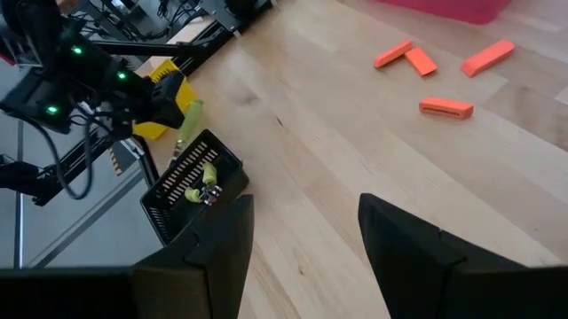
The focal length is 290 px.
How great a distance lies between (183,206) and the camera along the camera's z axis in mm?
471

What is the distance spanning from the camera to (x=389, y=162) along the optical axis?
14.29 inches

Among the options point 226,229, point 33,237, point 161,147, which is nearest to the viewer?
point 226,229

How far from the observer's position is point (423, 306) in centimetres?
6.7

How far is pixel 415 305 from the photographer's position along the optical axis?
0.070 meters

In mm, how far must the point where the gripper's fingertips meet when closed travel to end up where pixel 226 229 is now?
43

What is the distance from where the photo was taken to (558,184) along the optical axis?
11.08 inches

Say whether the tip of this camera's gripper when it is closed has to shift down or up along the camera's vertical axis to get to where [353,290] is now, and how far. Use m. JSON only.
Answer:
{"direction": "down", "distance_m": 0.128}

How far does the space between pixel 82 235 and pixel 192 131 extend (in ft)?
6.117

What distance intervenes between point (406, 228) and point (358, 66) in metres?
0.422

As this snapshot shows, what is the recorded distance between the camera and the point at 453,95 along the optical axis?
1.209 feet

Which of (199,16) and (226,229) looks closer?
(226,229)

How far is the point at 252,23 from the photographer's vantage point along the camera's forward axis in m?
0.633

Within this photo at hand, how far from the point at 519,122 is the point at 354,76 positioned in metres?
0.219

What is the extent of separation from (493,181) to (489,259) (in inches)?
12.04

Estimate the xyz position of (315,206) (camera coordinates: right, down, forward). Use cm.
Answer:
(4.3, 6.5, 37.7)

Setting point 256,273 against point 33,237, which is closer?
point 256,273

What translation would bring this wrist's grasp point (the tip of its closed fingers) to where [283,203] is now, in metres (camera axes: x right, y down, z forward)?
(-0.009, 0.045, 0.291)

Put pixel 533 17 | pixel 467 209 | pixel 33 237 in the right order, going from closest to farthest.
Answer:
pixel 467 209, pixel 533 17, pixel 33 237

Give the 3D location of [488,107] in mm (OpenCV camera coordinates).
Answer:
(248, -60, 343)

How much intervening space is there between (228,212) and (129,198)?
2062 mm

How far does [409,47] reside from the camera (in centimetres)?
42.1

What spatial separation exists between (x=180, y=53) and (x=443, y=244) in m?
0.644

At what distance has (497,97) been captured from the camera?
0.343m

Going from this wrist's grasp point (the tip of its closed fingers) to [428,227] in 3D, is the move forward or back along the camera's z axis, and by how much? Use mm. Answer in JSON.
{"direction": "back", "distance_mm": 33}

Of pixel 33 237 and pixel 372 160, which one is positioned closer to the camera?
pixel 372 160

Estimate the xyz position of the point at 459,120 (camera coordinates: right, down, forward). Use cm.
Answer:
(21.7, -4.5, 35.0)
